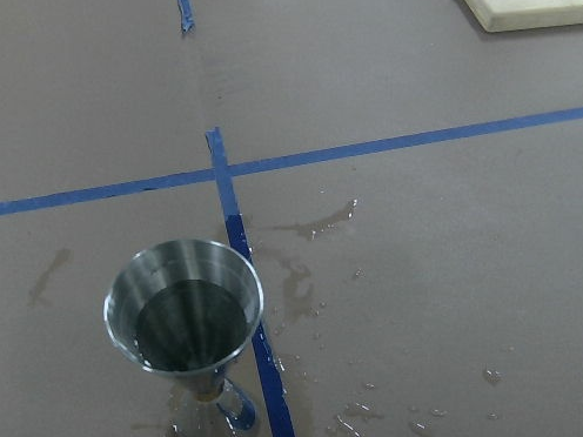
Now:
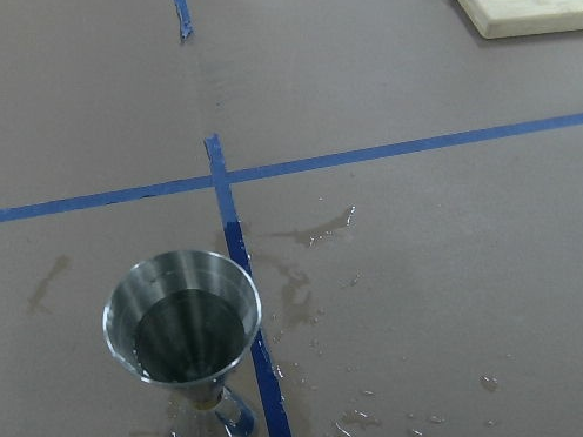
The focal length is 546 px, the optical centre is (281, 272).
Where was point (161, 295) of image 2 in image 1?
[162, 285]
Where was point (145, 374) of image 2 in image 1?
[146, 363]
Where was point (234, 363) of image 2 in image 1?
[235, 353]
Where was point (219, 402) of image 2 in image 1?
[220, 394]
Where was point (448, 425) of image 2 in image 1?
[450, 418]
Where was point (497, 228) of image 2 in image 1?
[500, 221]
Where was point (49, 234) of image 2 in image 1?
[50, 227]
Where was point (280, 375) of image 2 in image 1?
[281, 368]
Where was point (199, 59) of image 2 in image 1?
[200, 52]
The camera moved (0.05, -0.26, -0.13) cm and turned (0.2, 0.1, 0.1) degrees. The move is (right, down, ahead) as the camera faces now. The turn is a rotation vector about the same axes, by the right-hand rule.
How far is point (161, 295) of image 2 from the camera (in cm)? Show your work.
In image 1: (162, 285)
Lens distortion: small
Without the rotation = (162, 285) rotated by (-0.2, -0.1, -0.1) degrees = (161, 287)
Shift in y = 287 - 295 = -8 px, too small to triangulate
Depth by eye ≈ 18.7 cm
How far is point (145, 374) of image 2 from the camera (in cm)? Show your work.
In image 1: (146, 363)
Lens distortion: small
Without the rotation = (146, 363) rotated by (-0.2, -0.1, -0.1) degrees = (145, 365)
Shift in y = 365 - 374 = -9 px, too small to triangulate
Depth by eye ≈ 17.0 cm
